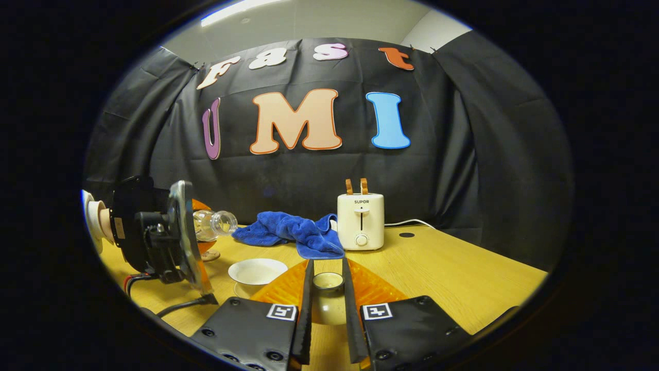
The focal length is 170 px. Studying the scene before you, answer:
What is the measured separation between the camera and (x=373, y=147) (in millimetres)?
655

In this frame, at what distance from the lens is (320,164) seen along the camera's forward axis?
0.671 m

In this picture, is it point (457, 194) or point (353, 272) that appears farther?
point (457, 194)

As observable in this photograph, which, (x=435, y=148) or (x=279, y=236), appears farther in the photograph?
(x=435, y=148)

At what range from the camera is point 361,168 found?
0.666 m

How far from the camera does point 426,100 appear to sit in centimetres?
60.8

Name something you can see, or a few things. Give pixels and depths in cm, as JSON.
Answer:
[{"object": "toaster", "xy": [361, 221], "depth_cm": 42.4}, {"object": "blue cloth", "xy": [290, 233], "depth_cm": 46.3}, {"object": "table", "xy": [453, 279], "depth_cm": 20.3}, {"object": "teacup lid", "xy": [328, 280], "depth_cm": 11.5}]

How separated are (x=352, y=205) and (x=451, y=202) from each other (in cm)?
49.3

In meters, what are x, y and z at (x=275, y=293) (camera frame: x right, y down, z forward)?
(-0.034, 0.074, 0.082)

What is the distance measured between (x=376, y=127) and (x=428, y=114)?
0.284m

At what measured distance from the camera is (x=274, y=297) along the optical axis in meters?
0.078

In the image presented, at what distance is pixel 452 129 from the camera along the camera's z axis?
0.569 m

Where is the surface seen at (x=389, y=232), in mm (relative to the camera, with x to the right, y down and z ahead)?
(235, 189, 605)

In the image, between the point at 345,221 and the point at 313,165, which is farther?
the point at 313,165

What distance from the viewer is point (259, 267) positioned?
0.737 ft

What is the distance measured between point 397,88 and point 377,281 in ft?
2.934

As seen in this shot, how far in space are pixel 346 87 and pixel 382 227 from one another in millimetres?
709

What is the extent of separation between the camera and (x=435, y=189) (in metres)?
0.616
